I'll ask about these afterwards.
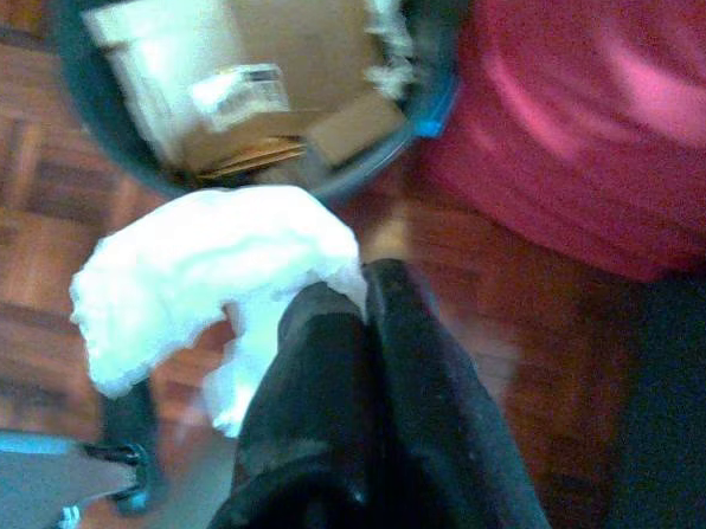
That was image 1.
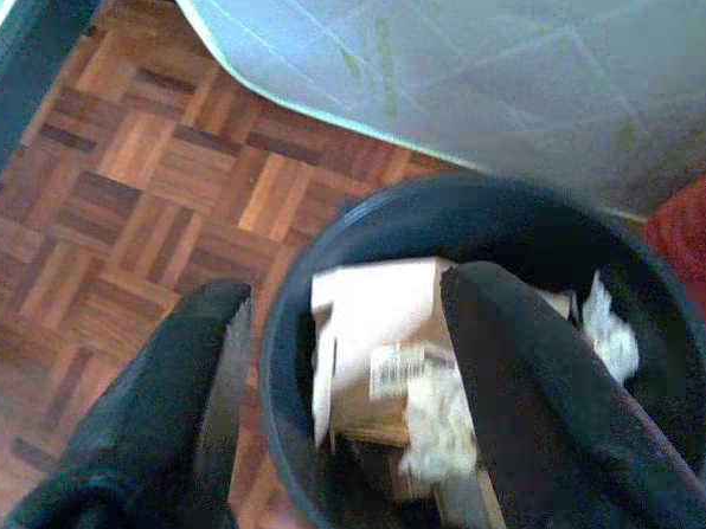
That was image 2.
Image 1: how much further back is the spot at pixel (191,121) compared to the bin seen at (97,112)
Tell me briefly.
It's 94 mm deeper.
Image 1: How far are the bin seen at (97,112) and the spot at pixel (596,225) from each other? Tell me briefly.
I get 451 mm.
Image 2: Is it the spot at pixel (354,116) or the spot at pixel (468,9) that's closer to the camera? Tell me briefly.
The spot at pixel (468,9) is the nearer one.
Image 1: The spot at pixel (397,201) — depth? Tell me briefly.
Estimated at 637 mm.
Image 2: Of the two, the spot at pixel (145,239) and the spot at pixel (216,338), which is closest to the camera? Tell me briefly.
The spot at pixel (216,338) is closer.
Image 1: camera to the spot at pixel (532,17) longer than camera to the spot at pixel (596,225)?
No.
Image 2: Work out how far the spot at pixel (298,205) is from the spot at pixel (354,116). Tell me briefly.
They're about 142 mm apart.
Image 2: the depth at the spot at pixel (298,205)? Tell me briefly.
Estimated at 665 mm.
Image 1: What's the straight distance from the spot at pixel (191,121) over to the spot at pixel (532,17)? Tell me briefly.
My estimate is 309 mm.
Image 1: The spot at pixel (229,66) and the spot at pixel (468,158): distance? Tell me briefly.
Estimated: 251 mm.
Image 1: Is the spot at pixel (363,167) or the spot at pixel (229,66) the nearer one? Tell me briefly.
Pretty sure it's the spot at pixel (363,167).
